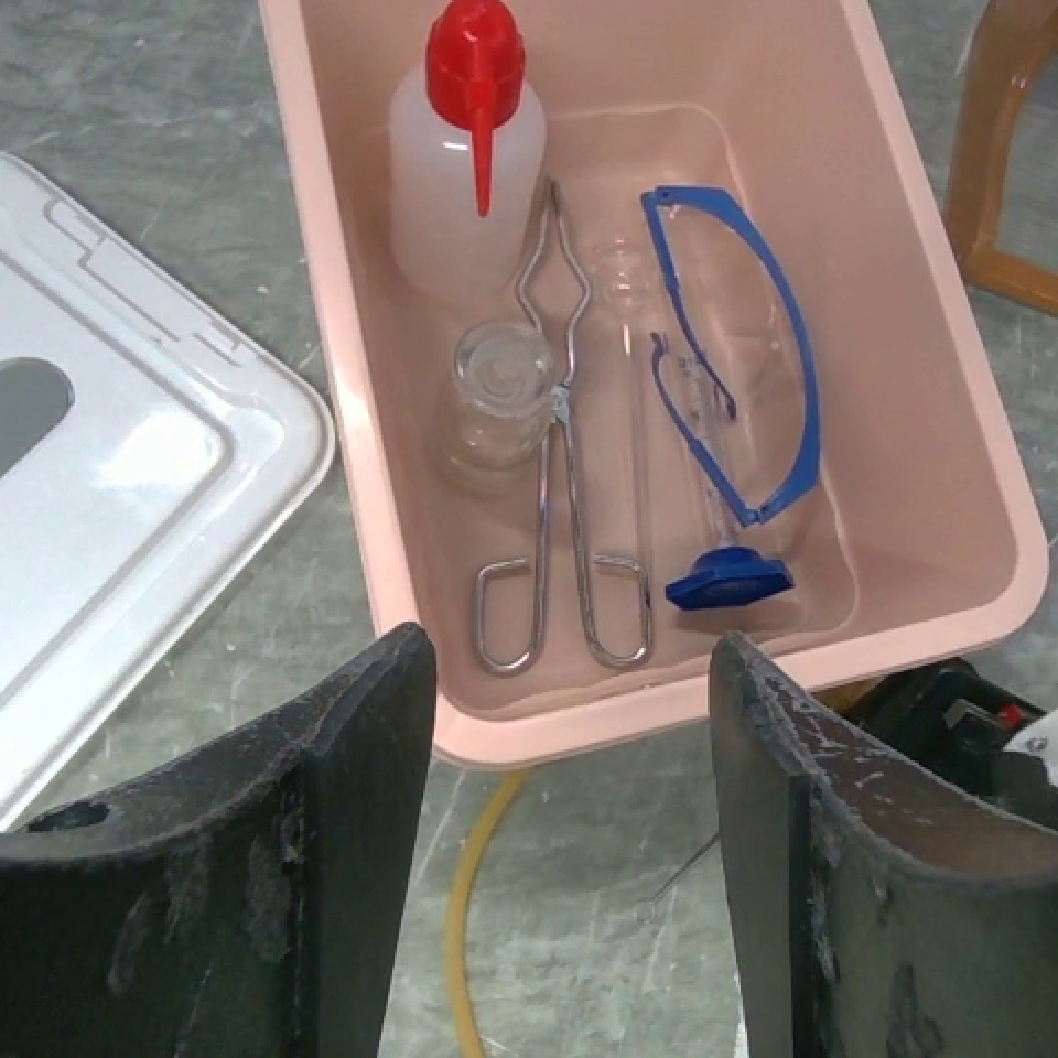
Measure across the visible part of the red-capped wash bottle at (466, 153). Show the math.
Real size ≈ 5.7 cm
Endpoints: (391, 153), (543, 153)
Apparent size = 543 - 391 = 152 px
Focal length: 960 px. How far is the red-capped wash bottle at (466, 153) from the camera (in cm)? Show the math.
Depth = focal length · real size / apparent size = 960 · 5.7 / 152 = 36.0 cm
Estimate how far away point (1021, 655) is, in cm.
46.6
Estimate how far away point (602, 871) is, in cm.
40.1
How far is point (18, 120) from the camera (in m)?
0.422
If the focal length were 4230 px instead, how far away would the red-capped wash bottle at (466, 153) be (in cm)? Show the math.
Depth = focal length · real size / apparent size = 4230 · 5.7 / 152 = 158.6 cm
